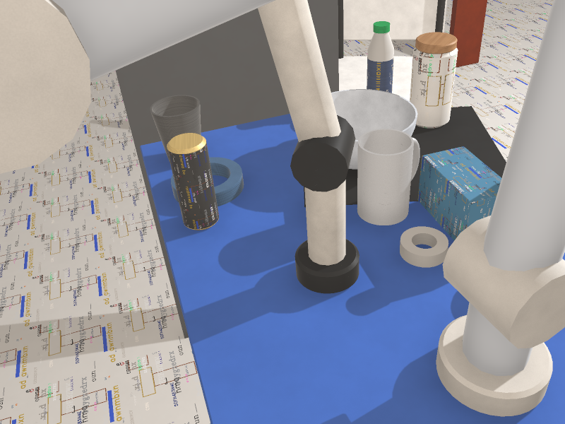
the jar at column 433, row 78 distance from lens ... 93.5 cm.
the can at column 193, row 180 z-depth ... 74.7 cm.
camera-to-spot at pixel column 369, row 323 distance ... 63.6 cm.
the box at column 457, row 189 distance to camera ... 70.4 cm.
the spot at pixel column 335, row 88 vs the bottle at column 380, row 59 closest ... The bottle at column 380, row 59.
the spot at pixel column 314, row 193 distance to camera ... 61.2 cm.
